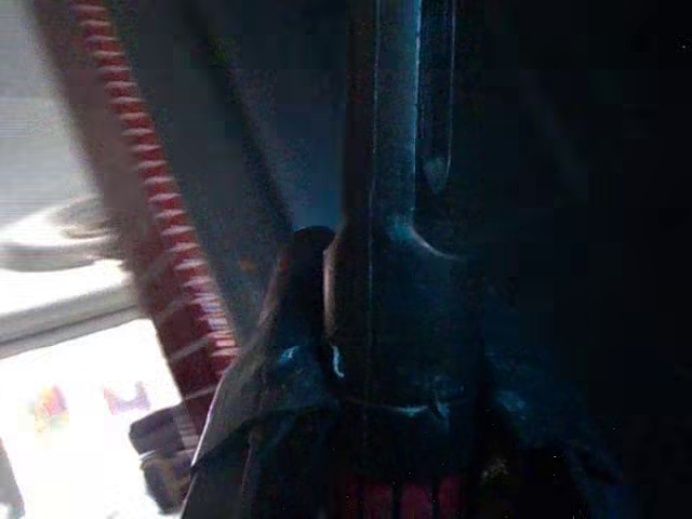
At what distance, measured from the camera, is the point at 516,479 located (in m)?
0.055

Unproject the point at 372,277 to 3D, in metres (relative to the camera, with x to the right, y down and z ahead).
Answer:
(0.003, 0.003, 0.056)

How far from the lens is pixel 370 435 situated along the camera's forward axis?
5.8 centimetres

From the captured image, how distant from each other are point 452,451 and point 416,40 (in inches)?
2.10

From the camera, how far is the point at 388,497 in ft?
0.195

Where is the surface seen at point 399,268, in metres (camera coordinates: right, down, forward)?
(0.006, 0.001, 0.056)

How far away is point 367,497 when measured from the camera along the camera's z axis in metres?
0.060

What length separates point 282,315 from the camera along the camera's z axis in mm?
65

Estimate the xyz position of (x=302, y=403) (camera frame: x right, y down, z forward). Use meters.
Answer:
(-0.006, 0.018, 0.056)

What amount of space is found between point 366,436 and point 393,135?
0.130 ft

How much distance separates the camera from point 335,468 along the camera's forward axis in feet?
0.197

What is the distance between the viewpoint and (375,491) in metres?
0.060

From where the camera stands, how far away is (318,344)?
62 millimetres

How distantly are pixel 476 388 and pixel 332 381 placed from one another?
0.062 ft

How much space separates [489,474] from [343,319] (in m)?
0.028

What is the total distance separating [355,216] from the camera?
0.057 m
